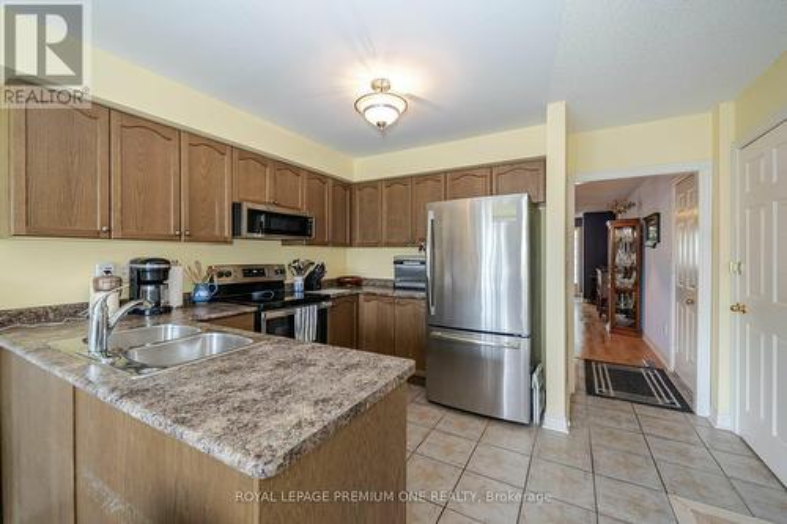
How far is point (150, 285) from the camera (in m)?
2.17
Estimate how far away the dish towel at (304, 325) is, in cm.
279.9
